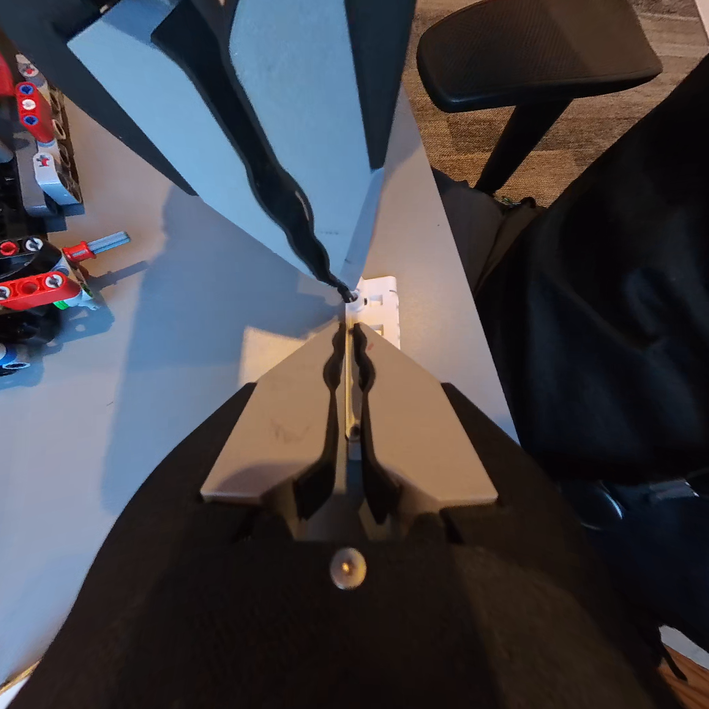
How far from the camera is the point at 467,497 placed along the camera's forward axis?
0.211ft

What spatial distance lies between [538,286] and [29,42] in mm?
235

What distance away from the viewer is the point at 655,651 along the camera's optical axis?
237 millimetres

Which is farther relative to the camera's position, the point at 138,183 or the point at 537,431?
the point at 537,431

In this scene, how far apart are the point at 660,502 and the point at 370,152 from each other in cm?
21.0

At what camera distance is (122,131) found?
8.2cm

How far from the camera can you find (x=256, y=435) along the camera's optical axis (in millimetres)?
78

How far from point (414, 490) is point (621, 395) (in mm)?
161

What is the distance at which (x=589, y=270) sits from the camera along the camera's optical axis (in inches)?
7.09

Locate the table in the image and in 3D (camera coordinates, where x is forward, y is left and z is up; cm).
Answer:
(152, 384), at (13.4, 8.9, -1.4)

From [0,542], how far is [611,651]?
18.3 cm

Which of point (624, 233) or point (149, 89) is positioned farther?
point (624, 233)

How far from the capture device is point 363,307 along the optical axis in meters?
0.157

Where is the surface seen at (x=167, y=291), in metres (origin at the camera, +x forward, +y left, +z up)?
(0.143, 0.088, 0.029)

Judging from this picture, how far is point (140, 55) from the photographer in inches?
2.58

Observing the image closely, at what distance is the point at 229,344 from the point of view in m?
0.144

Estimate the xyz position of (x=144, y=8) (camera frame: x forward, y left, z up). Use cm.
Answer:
(6.5, 4.5, 7.4)

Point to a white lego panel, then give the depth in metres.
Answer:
[381, 310], 0.157 metres

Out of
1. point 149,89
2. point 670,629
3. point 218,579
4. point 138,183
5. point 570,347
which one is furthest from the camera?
point 670,629
